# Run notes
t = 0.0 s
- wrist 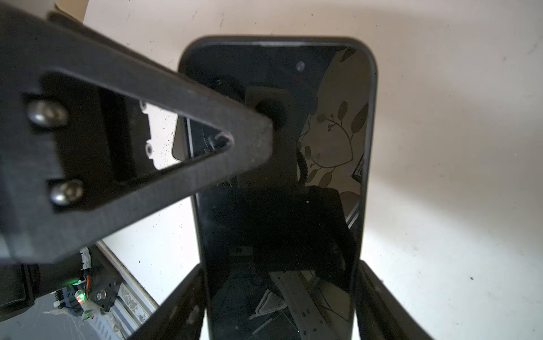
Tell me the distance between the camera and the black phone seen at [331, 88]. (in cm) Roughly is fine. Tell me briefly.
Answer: It's roughly 7 centimeters from the lens.
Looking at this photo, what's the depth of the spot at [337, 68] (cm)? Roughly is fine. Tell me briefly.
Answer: It's 7 centimeters away.
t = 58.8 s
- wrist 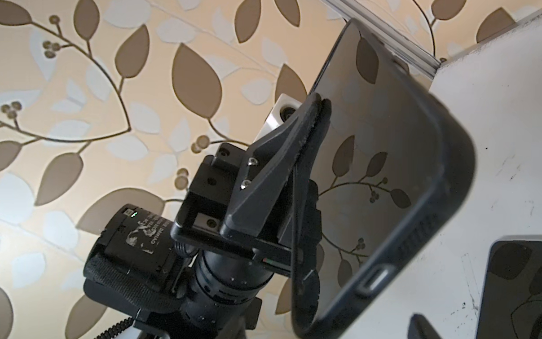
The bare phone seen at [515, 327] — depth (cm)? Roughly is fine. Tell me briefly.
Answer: About 26 centimeters.
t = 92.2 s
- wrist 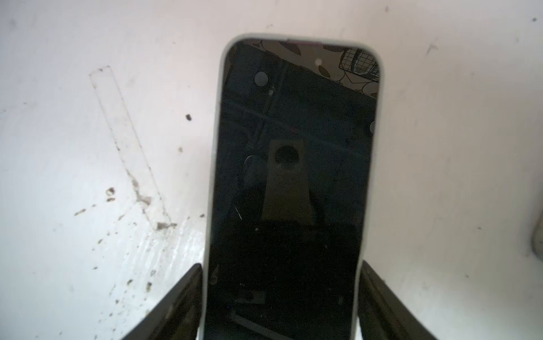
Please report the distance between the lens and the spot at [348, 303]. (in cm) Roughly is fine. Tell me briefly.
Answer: I'd say 9 centimeters.
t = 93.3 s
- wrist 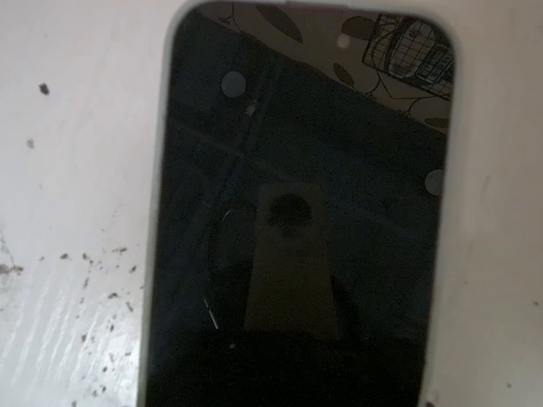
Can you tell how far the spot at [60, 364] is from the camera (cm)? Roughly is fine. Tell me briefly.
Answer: Maybe 11 centimeters.
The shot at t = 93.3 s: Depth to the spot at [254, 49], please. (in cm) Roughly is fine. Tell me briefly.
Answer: Maybe 9 centimeters.
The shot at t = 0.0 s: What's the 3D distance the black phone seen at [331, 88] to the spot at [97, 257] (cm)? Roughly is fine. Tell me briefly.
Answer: I'd say 45 centimeters.
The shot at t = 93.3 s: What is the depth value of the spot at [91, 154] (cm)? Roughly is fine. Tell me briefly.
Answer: Approximately 11 centimeters.
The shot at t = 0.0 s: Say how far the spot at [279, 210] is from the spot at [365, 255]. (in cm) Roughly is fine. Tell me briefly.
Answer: Around 15 centimeters, point to point.
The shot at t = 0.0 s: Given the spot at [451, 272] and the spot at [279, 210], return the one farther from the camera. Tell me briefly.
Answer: The spot at [451, 272], it's more distant.
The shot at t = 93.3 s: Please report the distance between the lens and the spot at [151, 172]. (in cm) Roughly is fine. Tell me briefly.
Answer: 11 centimeters, roughly.
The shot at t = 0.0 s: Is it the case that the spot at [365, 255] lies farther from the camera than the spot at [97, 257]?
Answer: no
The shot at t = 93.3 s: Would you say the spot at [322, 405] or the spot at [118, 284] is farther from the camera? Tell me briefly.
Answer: The more distant is the spot at [118, 284].
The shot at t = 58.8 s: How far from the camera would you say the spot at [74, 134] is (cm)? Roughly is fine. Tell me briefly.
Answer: Estimated at 67 centimeters.
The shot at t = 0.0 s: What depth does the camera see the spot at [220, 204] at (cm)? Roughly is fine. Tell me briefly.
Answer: About 8 centimeters from the camera.
